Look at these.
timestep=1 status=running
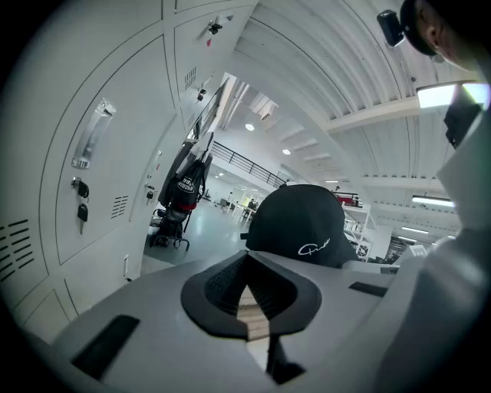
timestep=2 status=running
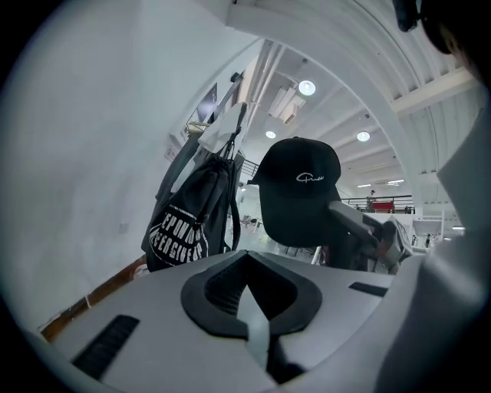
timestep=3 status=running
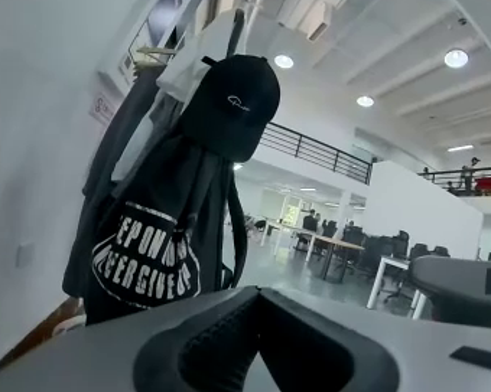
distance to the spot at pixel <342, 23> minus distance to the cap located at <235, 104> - 3.34 metres
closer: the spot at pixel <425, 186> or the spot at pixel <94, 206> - The spot at pixel <94, 206>
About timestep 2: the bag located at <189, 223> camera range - 0.25 metres
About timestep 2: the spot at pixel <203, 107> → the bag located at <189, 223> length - 1.35 metres
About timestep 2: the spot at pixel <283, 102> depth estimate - 3.61 metres
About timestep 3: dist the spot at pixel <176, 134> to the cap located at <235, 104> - 0.13 metres
